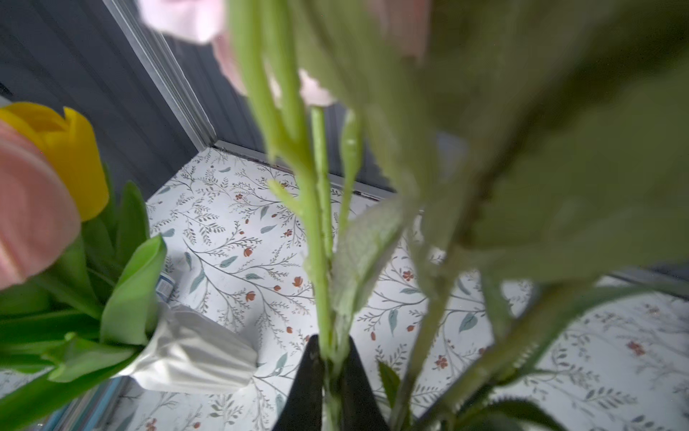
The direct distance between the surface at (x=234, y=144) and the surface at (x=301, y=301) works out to 41.2 cm.
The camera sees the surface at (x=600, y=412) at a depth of 25.2 cm.
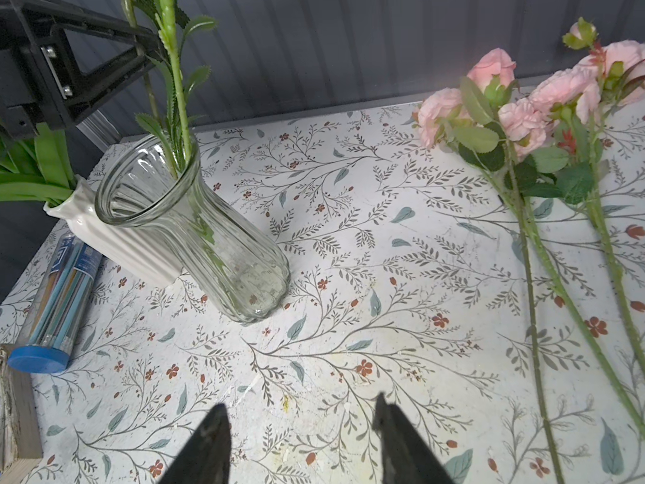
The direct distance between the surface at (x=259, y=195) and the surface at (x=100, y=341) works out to 31.1 cm.
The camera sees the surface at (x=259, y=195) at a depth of 52.3 cm.
